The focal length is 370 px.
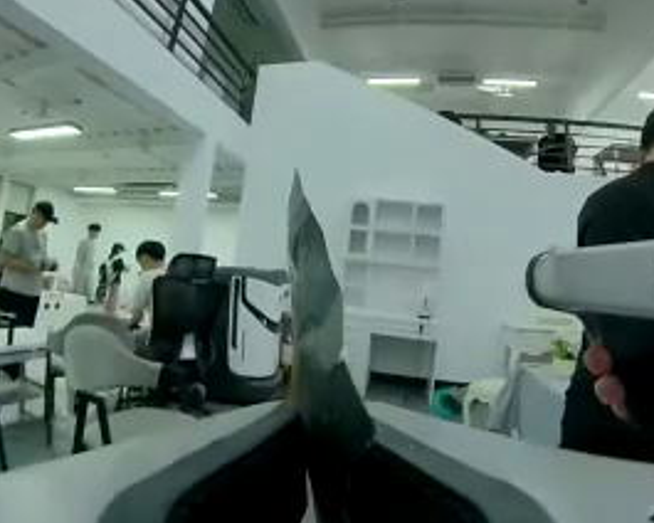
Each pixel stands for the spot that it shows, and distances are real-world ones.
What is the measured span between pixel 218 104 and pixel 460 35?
576.6 centimetres

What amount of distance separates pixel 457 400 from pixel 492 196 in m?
2.255

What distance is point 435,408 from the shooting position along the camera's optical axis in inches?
130.37

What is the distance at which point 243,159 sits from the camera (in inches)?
181.86

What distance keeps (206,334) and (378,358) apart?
2.116 m

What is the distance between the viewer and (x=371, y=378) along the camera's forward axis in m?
4.113

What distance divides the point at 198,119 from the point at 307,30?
427.1 centimetres

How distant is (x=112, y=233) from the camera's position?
24.368 ft

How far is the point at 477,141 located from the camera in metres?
4.128

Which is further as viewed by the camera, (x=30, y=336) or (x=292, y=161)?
(x=292, y=161)

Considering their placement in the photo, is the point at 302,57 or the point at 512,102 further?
the point at 512,102

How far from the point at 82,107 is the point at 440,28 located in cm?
670.6

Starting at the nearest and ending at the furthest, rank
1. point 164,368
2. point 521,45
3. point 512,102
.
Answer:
point 164,368 < point 521,45 < point 512,102

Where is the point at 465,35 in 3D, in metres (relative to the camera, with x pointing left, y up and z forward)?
(-2.929, 4.636, 6.725)

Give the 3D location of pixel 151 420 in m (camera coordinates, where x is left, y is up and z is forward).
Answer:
(0.758, -0.713, 1.503)

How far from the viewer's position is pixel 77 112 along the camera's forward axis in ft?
11.923

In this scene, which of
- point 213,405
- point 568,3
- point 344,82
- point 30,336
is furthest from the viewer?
point 568,3

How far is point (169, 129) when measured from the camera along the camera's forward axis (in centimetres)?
422.7

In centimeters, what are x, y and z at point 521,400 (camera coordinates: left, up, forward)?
(-92.8, -67.8, 165.5)

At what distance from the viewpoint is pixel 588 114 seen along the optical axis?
758.1cm

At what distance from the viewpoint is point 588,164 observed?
18.780ft

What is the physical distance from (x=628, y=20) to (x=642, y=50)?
0.611 m

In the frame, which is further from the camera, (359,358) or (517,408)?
(359,358)
